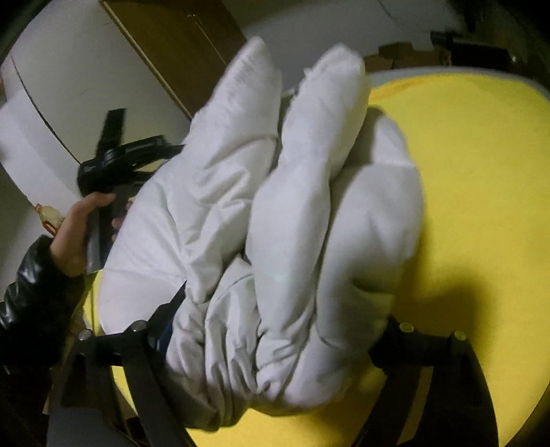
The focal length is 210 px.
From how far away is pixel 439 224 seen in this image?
15.9 centimetres

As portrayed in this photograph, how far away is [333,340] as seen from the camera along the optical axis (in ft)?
0.248

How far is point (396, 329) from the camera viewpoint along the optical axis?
74 mm

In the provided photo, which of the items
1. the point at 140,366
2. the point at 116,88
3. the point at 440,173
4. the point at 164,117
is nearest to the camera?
the point at 140,366

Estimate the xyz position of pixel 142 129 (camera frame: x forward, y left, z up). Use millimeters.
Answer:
(641, 480, 396)

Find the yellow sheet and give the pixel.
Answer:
(481, 193)

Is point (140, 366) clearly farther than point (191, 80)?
No

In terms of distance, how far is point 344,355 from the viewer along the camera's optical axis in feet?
0.248

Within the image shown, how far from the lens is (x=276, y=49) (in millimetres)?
1418

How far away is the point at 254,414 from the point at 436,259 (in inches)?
8.38

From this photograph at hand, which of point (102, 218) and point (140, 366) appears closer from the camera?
point (140, 366)

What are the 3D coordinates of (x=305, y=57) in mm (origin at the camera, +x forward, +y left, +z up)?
(1410, -335, 1580)

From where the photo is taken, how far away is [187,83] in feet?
2.670

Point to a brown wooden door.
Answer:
[182,52]

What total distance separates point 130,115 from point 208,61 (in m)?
0.696

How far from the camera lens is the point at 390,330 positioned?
0.244 feet

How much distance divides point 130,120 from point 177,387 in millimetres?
864

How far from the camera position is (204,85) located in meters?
0.909

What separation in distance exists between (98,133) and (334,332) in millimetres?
815
